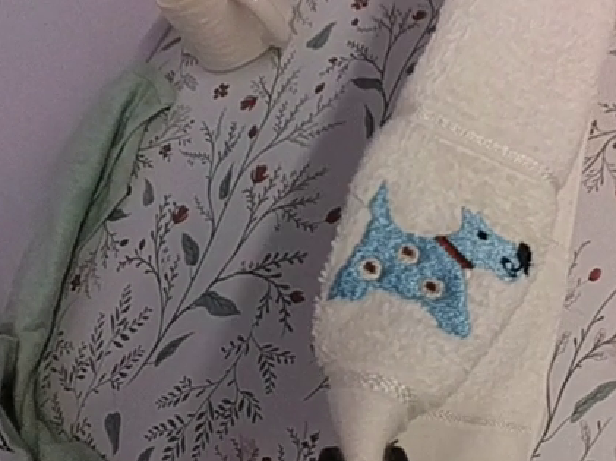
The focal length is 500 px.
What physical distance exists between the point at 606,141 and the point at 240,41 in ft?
0.96

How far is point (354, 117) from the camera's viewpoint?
0.34m

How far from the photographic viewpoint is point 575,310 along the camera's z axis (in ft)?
0.75

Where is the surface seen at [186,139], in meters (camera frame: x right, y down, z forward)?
(-0.105, -0.077, 0.417)

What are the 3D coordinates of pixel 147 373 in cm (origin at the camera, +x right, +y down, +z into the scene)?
(-11.7, 10.3, 34.0)

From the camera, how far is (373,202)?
0.12 m

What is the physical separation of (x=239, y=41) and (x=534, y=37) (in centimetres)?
30.6

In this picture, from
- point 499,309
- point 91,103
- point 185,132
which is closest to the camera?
point 499,309

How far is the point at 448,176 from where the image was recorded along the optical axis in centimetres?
12.0

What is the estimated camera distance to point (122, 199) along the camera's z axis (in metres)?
0.43

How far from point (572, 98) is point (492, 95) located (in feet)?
0.10

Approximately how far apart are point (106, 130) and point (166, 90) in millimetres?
68

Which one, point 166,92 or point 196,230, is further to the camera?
point 166,92

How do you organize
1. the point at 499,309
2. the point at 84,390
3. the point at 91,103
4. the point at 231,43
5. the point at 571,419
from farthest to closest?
the point at 91,103 > the point at 231,43 > the point at 84,390 > the point at 571,419 > the point at 499,309

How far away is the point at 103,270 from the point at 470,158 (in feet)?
1.18

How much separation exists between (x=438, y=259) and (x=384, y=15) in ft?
1.03

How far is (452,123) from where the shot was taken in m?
0.12

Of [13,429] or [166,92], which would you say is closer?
[13,429]

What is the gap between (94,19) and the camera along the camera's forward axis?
1.444ft

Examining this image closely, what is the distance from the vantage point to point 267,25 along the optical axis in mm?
373

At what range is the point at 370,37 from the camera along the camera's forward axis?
14.47 inches

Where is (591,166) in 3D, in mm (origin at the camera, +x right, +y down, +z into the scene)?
(162, -37, 252)
